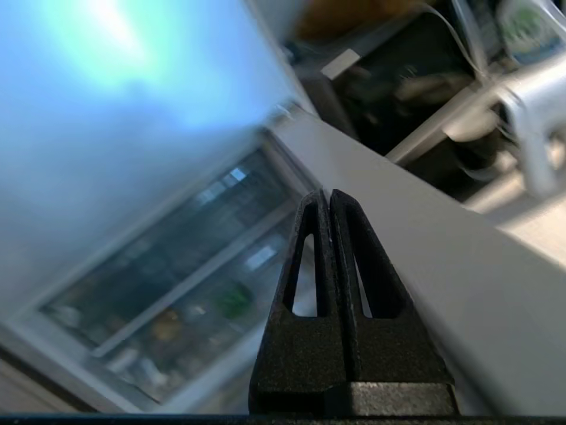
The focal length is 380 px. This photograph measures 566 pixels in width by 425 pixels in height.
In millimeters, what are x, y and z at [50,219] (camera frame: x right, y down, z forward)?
(-315, 10, 530)

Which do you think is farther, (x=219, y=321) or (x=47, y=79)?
(x=219, y=321)

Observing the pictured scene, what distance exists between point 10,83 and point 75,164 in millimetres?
116

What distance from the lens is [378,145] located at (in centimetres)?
96.8

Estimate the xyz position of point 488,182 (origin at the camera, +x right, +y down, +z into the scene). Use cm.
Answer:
(40.3, -6.0, 73.8)

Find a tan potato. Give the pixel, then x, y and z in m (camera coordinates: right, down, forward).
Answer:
(164, 323), at (-0.222, 0.208, 0.730)

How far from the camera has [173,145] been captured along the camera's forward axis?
555 millimetres

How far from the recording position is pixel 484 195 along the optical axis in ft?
2.341

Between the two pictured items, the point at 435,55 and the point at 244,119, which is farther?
the point at 435,55

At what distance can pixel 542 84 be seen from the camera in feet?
1.781

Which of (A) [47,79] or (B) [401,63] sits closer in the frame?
(A) [47,79]

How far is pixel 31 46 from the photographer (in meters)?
0.468

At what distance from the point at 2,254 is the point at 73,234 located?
0.291 ft

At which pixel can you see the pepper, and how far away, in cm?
(232, 298), 76.1 cm

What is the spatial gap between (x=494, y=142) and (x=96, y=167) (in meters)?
0.682

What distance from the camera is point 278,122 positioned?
583 millimetres

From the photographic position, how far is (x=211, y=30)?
52.8 centimetres

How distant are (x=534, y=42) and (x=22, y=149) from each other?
3.545 feet

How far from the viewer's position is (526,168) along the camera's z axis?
0.600 m
